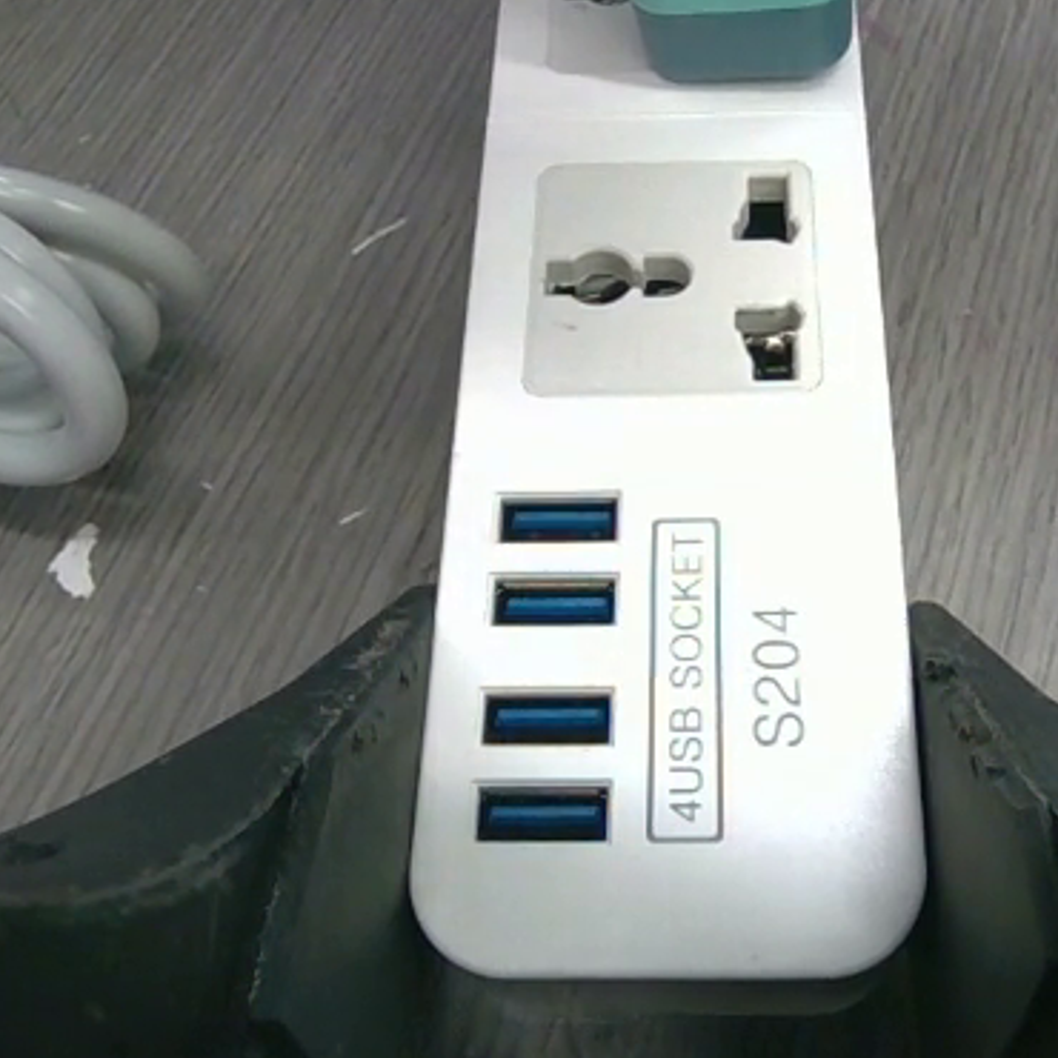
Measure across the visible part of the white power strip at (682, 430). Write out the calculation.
Actual size ≈ 4.7 cm
Edges: (459, 408), (889, 451)
Size in the image = √((889 - 459)² + (451 - 408)²) = 432 px
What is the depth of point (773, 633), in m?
0.124
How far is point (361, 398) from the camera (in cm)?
17.7
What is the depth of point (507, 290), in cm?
14.3
